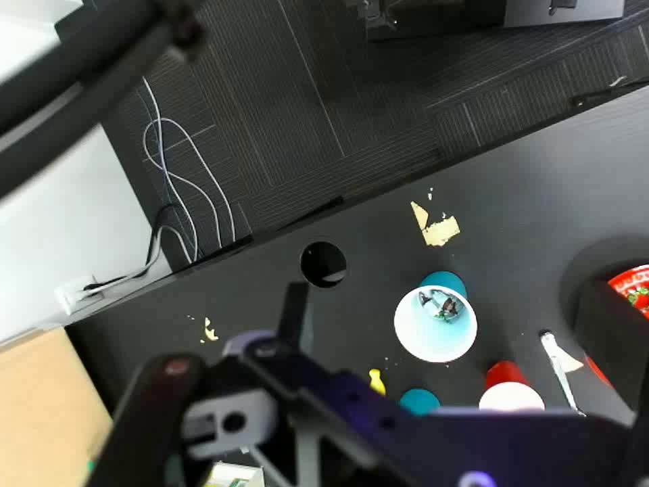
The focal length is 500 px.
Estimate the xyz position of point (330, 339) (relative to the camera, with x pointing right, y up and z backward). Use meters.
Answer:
(0.009, -0.150, -0.771)

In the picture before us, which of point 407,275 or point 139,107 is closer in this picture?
point 407,275

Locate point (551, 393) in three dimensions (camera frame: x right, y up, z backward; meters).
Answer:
(0.321, -0.213, -0.686)

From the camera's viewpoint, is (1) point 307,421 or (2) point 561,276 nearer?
(1) point 307,421

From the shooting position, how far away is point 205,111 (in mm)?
1567

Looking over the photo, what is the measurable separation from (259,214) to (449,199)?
998mm

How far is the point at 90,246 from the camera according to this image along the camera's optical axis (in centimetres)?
138.7

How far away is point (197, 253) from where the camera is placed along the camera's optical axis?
1698 millimetres

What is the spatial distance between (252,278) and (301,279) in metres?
0.08

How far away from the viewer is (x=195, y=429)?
3.93 inches

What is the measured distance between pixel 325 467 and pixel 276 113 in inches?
57.81

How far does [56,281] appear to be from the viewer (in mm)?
1250

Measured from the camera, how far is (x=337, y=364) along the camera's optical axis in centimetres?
77.8

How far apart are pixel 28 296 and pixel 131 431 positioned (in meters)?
1.25

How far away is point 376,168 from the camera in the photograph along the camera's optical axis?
1.44 metres

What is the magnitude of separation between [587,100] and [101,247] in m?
1.35

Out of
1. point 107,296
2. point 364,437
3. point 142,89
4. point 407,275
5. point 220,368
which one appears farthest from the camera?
point 142,89

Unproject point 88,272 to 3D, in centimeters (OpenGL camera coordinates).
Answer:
(-62.4, -7.8, -135.4)

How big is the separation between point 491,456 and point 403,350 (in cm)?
67.7

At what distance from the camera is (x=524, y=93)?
127.3cm

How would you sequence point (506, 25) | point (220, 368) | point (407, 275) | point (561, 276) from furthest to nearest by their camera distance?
point (506, 25) → point (407, 275) → point (561, 276) → point (220, 368)

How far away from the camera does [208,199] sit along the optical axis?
1635 millimetres

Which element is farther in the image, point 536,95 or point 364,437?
point 536,95
